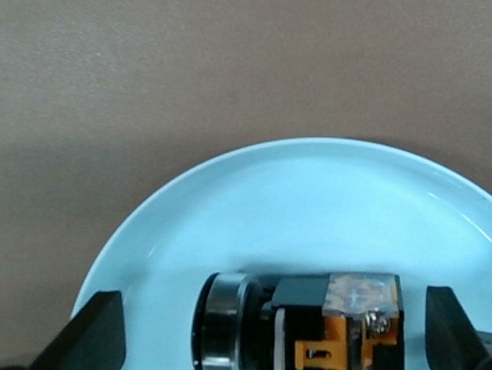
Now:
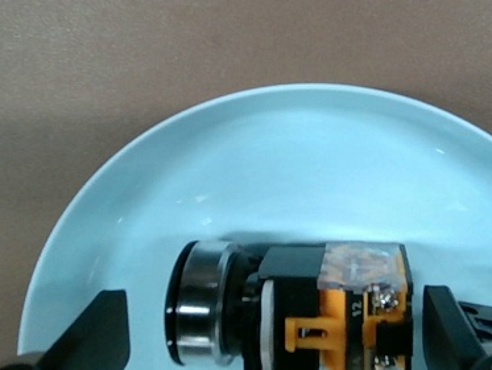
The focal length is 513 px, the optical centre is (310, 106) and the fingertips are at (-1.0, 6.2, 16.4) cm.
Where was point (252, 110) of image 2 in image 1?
[265, 158]
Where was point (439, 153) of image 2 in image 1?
[429, 196]
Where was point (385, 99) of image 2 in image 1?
[382, 151]
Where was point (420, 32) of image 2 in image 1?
[411, 89]
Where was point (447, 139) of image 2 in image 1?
[436, 184]
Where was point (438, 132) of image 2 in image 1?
[428, 178]
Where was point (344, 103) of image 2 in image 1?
[346, 153]
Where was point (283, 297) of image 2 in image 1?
[292, 323]
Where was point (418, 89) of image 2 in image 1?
[410, 139]
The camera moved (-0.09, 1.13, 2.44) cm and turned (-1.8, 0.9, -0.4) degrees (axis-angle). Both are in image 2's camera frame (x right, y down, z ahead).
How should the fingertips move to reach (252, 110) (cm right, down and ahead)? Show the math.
In image 1: (265, 158)
Lens distortion: small
Corrected for the turn = (265, 158) rotated by (1.8, -0.9, 0.4) degrees = (257, 141)
Disparity in y = 141 - 110 = 31 px
Pixels from centre = 141 - 106 = 35 px
Depth = (focal length * move down - pixels from centre * move ahead) / disparity = (513 * 1.13 - 35 * 2.44) / 31 = (579.69 - 85.4) / 31 = 494.29 / 31 = 15.9 cm
Right of the camera = (x - centre x) * depth / focal length = (252 - 310) * 15.9 / 513 = -1.8 cm
Down from the camera = (y - centre y) * depth / focal length = (110 - 106) * 15.9 / 513 = 0.1 cm
Offset = (right, down, depth) - fingertips = (-1.8, 0.1, 15.9) - (-1.0, 6.2, 16.4) = (-0.8, -6.1, -0.5) cm
Between the fingers? no
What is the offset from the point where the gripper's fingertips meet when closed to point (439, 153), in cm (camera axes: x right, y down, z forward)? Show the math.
In image 1: (429, 196)
Lens distortion: small
Corrected for the turn = (429, 196) rotated by (1.8, -0.9, 0.4) degrees = (419, 180)
Disparity in y = 180 - 153 = 27 px
Pixels from centre = 180 - 106 = 74 px
Depth = (focal length * move down - pixels from centre * move ahead) / disparity = (513 * 1.13 - 74 * 2.44) / 27 = (579.69 - 180.56) / 27 = 399.13 / 27 = 14.8 cm
Right of the camera = (x - centre x) * depth / focal length = (439 - 310) * 14.8 / 513 = 3.7 cm
Down from the camera = (y - centre y) * depth / focal length = (153 - 106) * 14.8 / 513 = 1.4 cm
Offset = (right, down, depth) - fingertips = (3.7, 1.4, 14.8) - (-1.0, 6.2, 16.4) = (4.7, -4.8, -1.6) cm
Between the fingers? no
